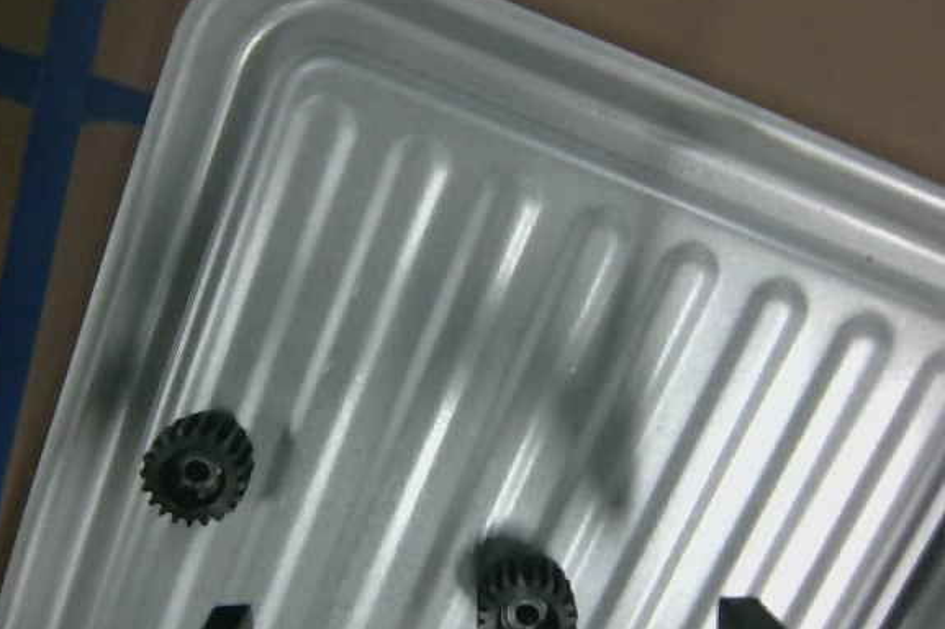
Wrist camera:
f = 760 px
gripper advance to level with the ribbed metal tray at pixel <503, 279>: 0.006 meters.
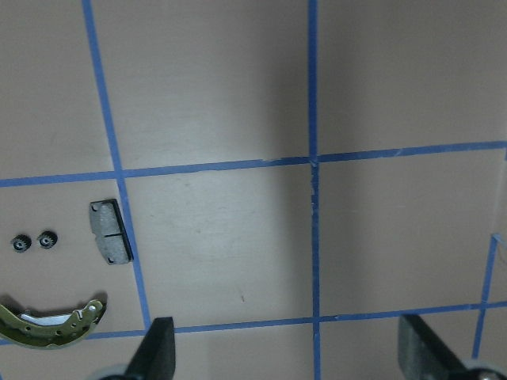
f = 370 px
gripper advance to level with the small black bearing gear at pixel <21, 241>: 0.306 meters.
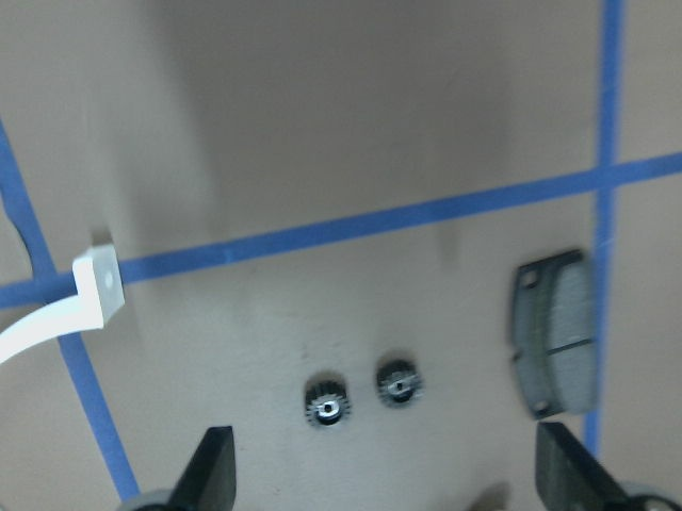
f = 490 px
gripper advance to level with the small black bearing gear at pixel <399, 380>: 0.111 meters.
